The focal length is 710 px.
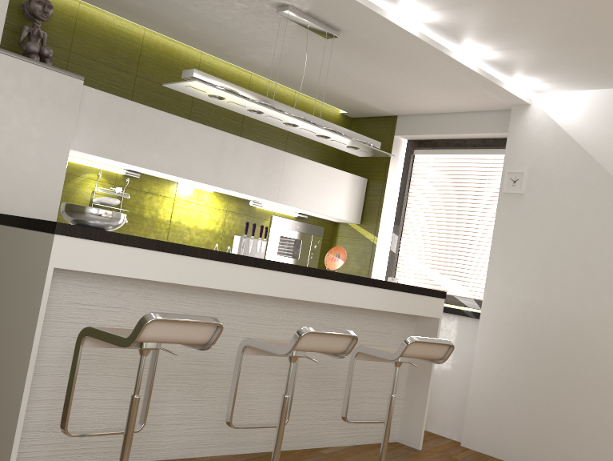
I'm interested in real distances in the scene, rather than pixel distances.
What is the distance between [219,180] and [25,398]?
2713 mm

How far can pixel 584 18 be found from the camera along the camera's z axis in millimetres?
3903

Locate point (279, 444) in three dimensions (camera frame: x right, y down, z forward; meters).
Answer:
(-0.13, 1.05, 3.48)

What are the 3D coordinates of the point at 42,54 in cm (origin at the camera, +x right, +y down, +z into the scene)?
(-167, -112, 453)

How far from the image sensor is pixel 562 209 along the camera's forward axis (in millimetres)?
5110

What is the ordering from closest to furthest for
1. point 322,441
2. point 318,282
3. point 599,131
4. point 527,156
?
point 318,282 < point 322,441 < point 599,131 < point 527,156

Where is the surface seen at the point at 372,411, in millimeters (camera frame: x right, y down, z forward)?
(463, 1262, 4945)

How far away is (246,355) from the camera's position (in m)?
4.12

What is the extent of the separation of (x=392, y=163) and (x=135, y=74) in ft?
8.09

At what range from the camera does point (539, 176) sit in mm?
5285

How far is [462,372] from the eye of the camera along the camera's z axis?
18.4 feet

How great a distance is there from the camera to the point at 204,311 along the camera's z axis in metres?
3.89

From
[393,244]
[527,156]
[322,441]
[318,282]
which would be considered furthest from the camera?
[393,244]

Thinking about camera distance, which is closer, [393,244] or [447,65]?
[447,65]

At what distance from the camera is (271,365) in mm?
4259

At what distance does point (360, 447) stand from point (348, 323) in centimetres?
86

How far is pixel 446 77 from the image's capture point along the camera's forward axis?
512cm

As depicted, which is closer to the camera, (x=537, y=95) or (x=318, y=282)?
(x=318, y=282)

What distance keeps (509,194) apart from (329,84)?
172 centimetres

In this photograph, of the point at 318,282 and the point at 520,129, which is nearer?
the point at 318,282

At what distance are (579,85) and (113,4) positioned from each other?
10.9ft

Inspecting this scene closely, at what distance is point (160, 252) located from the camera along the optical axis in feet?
11.3

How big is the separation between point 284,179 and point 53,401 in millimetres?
3024
